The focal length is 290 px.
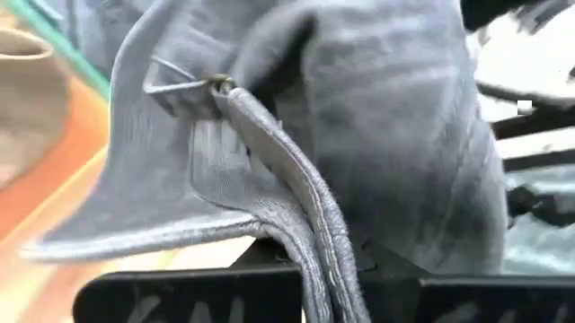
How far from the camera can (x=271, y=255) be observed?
65mm

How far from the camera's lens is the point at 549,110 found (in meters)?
0.504

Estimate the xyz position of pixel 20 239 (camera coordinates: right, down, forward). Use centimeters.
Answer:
(-24.9, 6.9, 26.7)

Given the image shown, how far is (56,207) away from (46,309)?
0.307 feet

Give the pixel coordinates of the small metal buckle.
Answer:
(218, 84)

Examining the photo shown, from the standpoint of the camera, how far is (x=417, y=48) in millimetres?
110

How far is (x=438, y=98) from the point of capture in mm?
109

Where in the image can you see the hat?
(360,117)

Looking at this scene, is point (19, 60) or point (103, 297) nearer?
point (103, 297)

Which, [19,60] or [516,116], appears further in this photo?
[516,116]

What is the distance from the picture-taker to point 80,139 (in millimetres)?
305

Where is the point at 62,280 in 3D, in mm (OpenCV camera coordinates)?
(-220, 113, 279)

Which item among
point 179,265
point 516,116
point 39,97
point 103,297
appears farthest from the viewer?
point 516,116

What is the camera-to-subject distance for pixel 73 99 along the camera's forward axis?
10.87 inches

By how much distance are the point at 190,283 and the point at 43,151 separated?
0.319 m

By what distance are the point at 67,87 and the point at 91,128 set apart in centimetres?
6.7

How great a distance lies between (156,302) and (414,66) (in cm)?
11.2

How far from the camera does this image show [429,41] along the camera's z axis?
110mm

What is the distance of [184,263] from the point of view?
343 mm
